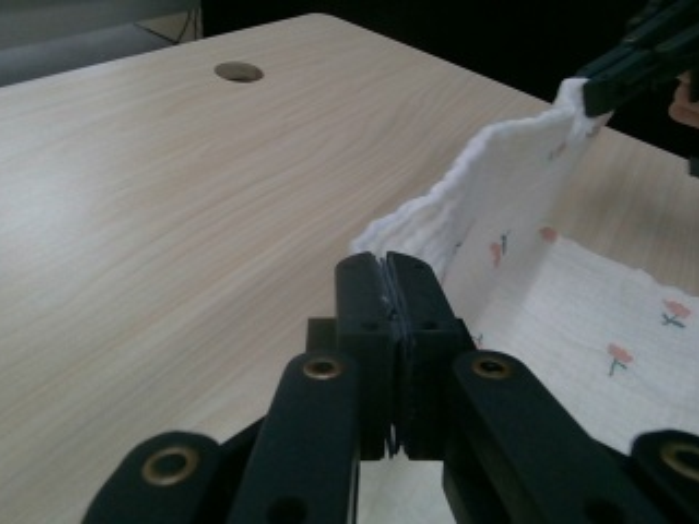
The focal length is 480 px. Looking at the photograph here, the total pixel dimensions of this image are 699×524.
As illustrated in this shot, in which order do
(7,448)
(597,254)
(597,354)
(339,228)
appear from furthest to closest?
(597,254) > (339,228) > (597,354) > (7,448)

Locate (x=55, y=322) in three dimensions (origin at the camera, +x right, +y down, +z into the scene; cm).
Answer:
(-14.8, 3.0, 23.2)

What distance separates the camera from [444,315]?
0.084 m

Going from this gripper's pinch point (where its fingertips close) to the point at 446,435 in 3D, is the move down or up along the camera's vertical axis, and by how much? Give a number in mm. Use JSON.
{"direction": "down", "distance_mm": 21}

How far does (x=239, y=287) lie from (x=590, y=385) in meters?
0.205

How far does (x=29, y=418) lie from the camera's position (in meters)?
0.197

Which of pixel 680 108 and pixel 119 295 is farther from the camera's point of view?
pixel 680 108

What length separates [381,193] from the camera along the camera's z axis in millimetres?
365

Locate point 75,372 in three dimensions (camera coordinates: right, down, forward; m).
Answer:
(-0.128, 0.051, 0.216)

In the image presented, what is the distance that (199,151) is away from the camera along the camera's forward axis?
0.362 meters

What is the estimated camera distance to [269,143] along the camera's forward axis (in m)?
0.389

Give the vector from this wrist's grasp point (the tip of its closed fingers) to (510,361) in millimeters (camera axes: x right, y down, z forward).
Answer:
(19, 8, -40)

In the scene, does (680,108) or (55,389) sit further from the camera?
(680,108)

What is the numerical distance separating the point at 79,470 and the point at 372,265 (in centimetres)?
16.4

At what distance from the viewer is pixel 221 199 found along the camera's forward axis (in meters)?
0.325

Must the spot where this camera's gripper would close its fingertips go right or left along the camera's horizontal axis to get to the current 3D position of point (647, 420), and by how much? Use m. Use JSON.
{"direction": "right", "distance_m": 0.153}

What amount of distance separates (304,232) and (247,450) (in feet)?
0.835

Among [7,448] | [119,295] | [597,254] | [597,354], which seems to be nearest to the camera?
[7,448]

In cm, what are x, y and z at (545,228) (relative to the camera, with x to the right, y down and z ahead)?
(15.0, -2.6, 37.0)

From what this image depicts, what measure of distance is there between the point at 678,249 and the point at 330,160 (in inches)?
11.27

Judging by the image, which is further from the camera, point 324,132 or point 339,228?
point 324,132

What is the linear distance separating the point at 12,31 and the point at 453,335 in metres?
1.646

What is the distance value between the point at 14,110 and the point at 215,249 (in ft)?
0.722

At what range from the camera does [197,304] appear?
0.257m

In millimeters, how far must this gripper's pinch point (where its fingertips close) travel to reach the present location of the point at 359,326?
33

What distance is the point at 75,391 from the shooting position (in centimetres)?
20.9

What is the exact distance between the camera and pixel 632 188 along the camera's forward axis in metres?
0.443
